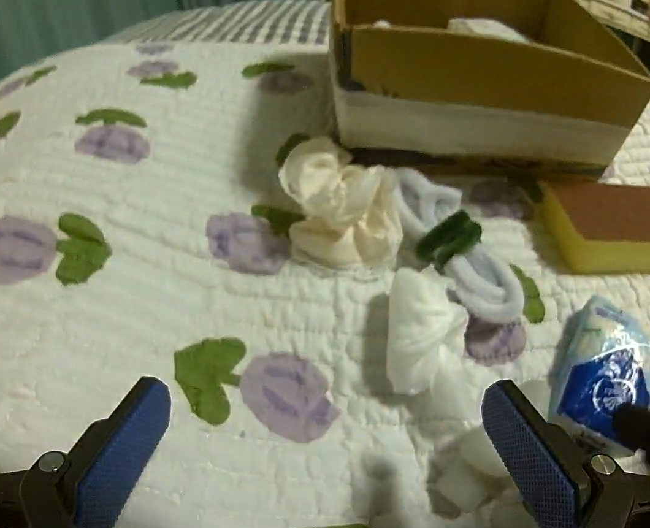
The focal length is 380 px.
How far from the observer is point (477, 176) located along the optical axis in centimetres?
25.6

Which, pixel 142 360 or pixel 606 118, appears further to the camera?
pixel 606 118

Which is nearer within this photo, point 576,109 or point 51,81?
point 576,109

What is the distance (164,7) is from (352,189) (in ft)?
6.754

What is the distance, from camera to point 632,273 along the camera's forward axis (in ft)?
0.613

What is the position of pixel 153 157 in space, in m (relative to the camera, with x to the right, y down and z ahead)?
(-0.108, -0.068, 0.216)

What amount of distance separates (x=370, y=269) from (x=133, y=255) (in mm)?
124

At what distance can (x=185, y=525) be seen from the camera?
96mm

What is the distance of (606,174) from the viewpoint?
25.5 cm

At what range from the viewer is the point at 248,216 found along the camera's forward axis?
0.218 m

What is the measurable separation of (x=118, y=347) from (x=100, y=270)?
0.137 feet

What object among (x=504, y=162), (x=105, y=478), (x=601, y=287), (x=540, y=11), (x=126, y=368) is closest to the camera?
(x=105, y=478)

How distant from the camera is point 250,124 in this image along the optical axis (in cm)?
27.1

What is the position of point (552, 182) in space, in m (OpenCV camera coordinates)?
(0.157, -0.057, 0.224)

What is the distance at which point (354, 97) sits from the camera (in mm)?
200

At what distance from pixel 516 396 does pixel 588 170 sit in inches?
9.32

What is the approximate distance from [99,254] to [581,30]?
39.7cm

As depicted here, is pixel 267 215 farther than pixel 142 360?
Yes

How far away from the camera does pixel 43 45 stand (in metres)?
0.817

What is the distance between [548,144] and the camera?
0.216 metres

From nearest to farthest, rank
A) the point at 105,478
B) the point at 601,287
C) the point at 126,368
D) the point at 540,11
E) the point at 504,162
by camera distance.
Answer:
the point at 105,478 → the point at 126,368 → the point at 601,287 → the point at 504,162 → the point at 540,11

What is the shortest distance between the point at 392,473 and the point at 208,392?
0.272 feet

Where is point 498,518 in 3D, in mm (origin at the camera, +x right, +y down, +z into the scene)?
(77, 111, 125)
